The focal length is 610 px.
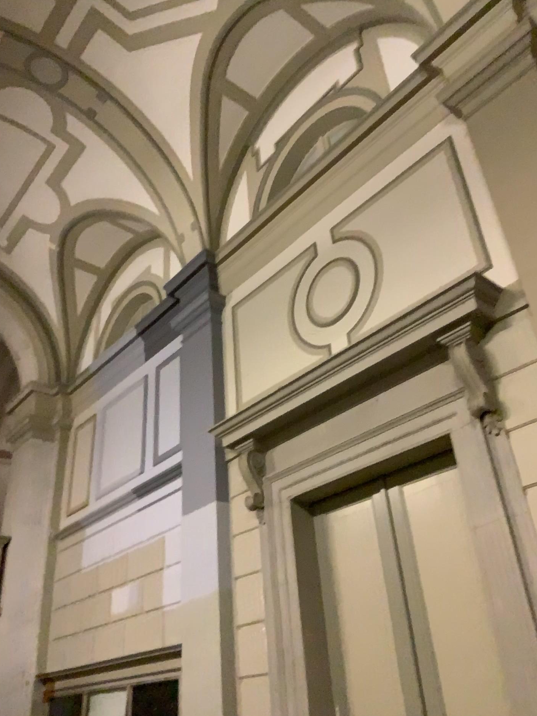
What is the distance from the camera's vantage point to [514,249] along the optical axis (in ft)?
12.3

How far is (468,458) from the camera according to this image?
3680 mm

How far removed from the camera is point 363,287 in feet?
15.9

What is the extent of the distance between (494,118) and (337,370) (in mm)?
2002

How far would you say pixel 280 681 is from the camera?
14.2ft

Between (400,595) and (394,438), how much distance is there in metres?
1.03

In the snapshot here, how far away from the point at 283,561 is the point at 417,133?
3505 millimetres

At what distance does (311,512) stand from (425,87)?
3.48 meters

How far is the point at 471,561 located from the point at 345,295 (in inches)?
87.8

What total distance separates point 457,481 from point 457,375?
70 centimetres

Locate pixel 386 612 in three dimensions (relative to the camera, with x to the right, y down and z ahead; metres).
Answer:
(0.79, 1.70, 4.11)

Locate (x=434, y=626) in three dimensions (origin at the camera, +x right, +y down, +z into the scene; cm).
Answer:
(103, 166, 380)

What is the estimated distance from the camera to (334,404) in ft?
15.2

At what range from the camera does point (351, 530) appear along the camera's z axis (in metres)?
4.56

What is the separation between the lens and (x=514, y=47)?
159 inches

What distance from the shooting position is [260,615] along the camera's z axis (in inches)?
184

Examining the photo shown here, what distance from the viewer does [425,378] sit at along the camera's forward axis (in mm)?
4047

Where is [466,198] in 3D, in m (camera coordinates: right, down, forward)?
(1.37, -1.10, 4.21)
